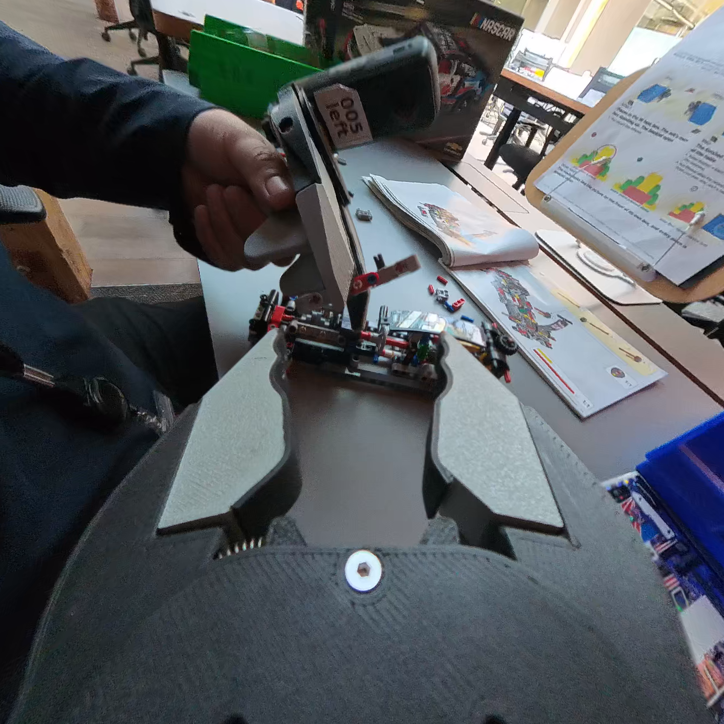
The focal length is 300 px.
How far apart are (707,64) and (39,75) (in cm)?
77.5

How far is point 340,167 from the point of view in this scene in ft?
1.876

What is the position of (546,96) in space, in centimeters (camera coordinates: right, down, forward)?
(103.5, -149.1, 170.7)

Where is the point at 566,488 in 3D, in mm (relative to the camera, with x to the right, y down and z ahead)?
(45, 28, 68)

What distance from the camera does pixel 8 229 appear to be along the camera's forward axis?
81.3 cm

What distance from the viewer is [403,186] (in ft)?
1.912

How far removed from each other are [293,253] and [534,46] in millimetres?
6597

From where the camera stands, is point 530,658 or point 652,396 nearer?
point 530,658

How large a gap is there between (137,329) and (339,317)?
0.286 m

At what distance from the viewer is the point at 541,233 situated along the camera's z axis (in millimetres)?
620

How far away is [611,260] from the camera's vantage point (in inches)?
18.42

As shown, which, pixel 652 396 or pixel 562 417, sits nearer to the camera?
pixel 562 417

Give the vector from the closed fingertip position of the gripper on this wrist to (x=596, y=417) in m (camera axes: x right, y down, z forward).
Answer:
(0.248, 0.072, 0.168)

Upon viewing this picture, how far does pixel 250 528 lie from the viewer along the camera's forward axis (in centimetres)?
6.5

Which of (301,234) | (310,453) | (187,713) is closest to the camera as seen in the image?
(187,713)

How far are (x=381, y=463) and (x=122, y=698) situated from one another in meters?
0.198

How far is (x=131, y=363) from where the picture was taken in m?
0.260

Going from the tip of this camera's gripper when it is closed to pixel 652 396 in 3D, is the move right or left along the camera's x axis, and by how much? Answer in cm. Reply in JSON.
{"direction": "right", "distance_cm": 35.3}

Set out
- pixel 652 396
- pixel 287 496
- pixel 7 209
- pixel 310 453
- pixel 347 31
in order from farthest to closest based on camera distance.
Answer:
1. pixel 347 31
2. pixel 652 396
3. pixel 7 209
4. pixel 310 453
5. pixel 287 496

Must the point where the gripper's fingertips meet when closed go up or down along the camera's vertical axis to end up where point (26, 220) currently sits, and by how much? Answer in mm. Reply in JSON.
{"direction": "up", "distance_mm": 137}

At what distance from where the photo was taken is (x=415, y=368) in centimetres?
28.4

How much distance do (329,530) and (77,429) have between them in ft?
0.509

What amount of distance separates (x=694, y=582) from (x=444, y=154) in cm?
93.1

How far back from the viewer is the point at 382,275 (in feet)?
0.526

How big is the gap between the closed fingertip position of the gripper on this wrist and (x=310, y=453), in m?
0.110

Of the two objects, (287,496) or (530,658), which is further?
(287,496)

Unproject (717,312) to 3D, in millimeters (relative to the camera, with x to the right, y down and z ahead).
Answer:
(2294, -318, 1961)
